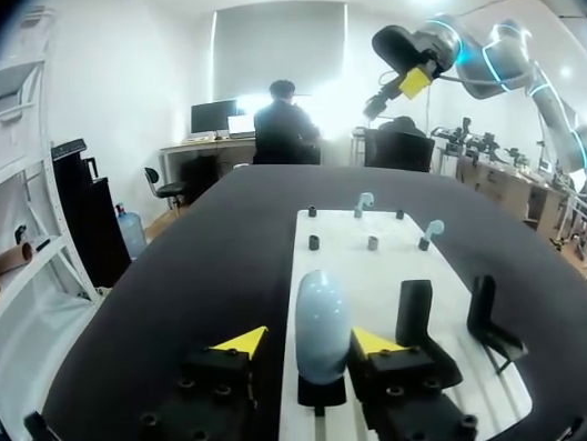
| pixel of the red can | Not in this picture |
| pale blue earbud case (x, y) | (321, 323) |
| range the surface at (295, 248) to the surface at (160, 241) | 18 cm |
